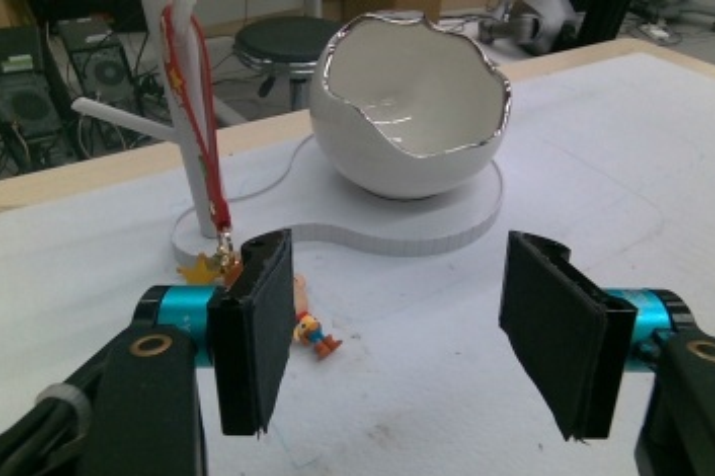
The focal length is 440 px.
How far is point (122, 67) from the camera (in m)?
1.37
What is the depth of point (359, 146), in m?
0.27
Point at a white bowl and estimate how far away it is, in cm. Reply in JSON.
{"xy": [412, 94], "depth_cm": 34.4}
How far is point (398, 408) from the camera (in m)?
0.21
